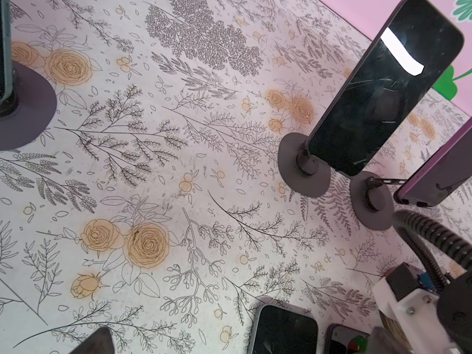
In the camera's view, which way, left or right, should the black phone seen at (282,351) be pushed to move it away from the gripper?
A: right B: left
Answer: A
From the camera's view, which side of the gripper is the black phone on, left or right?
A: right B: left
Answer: A
